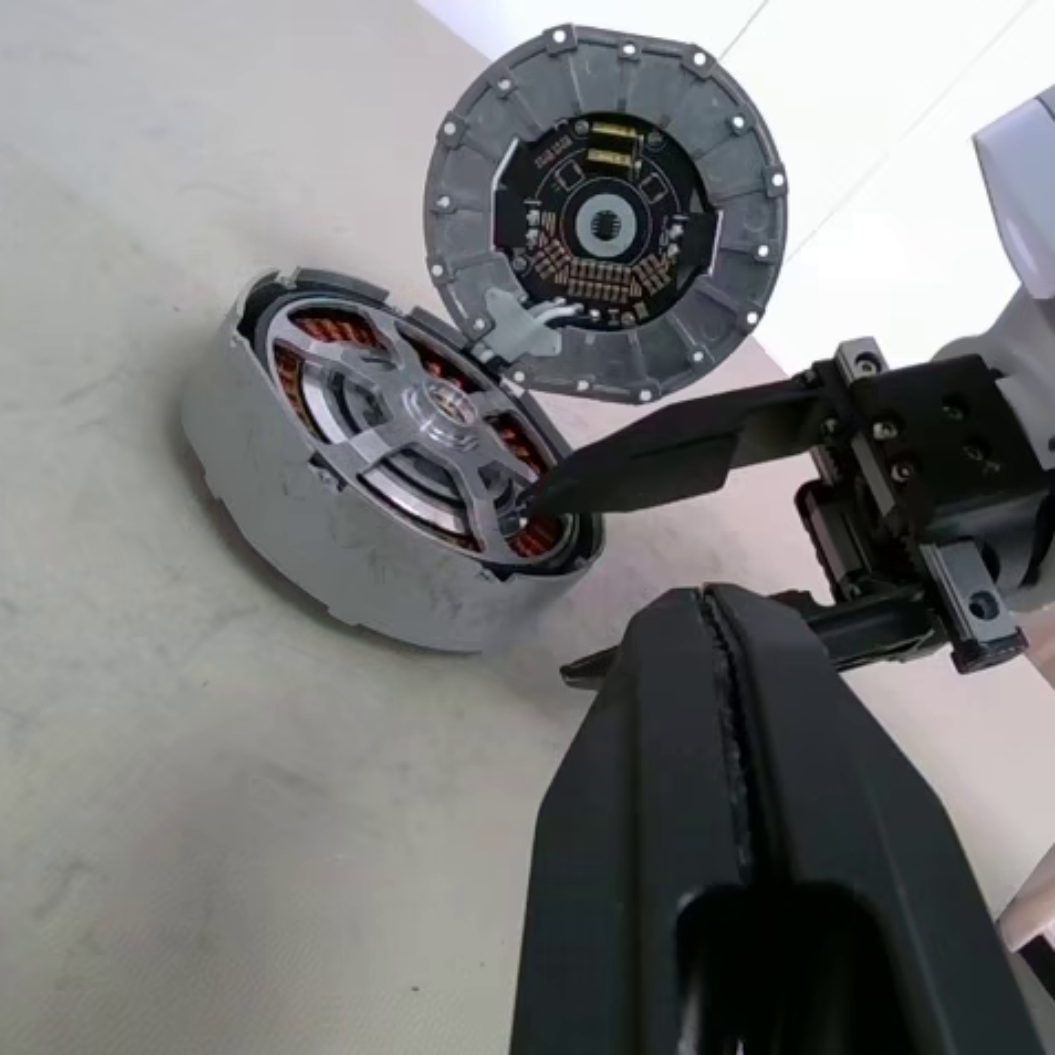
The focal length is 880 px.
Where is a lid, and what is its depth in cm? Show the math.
Location: (609, 182)
Endpoints: (428, 186), (784, 243)
Apparent span = √((784 − 428)² + (243 − 186)²) = 361 px
True span ≈ 8.6 cm
Distance = focal length × true span ÷ apparent span = 880 × 8.6 ÷ 361 = 21.0 cm
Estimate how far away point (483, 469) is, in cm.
19.2
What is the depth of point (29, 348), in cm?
16.1
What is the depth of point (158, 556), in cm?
14.9
